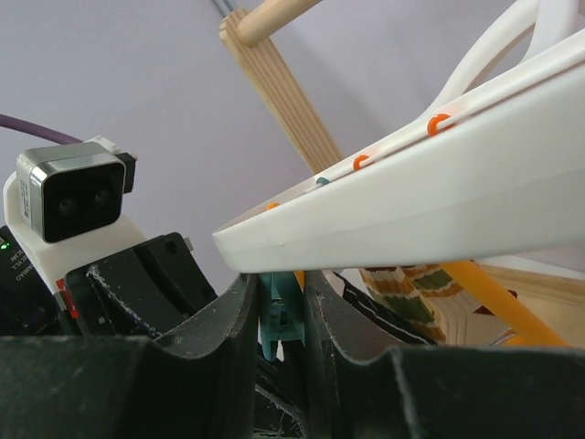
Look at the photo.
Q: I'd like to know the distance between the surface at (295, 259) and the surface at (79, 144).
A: ~14.1 cm
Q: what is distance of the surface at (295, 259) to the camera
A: ~10.8 cm
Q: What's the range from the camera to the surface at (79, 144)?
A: ~18.1 cm
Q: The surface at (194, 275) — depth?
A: ~19.0 cm
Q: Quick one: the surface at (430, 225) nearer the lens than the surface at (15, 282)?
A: yes
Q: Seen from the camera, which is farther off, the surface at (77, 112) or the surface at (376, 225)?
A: the surface at (77, 112)
